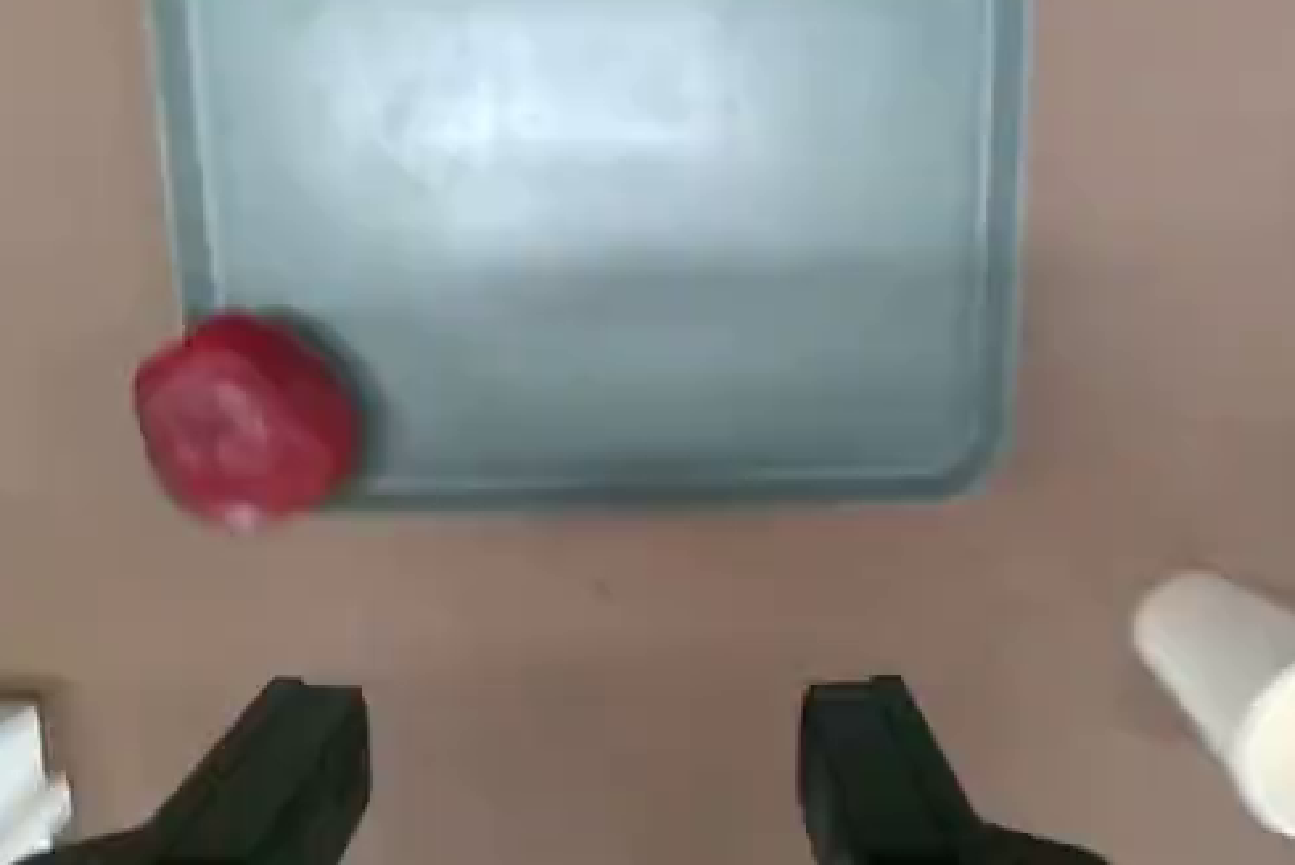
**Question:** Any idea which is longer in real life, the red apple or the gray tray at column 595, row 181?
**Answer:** gray tray

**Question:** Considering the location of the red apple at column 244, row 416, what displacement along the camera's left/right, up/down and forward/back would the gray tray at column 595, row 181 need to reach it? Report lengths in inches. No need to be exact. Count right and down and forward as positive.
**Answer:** (-5, +4, -2)

